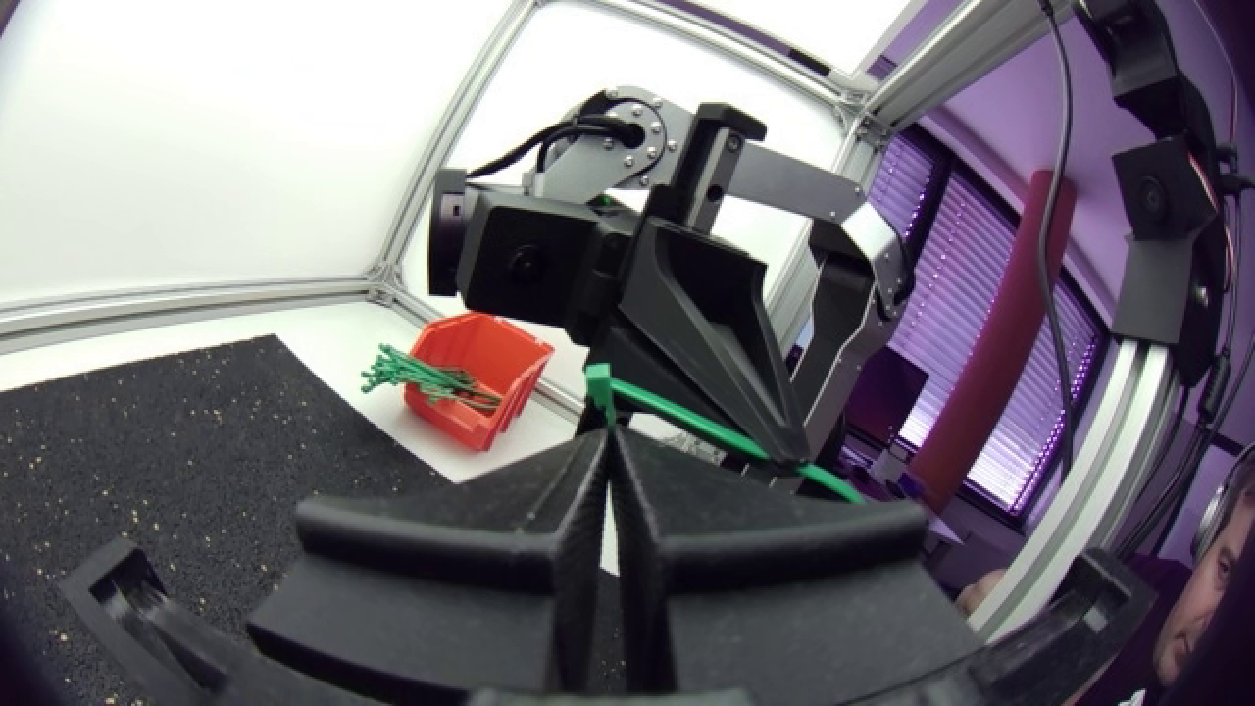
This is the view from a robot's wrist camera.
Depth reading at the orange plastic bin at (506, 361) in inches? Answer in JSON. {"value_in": 28.4}
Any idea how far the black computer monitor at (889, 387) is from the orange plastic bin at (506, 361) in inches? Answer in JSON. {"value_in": 65.6}
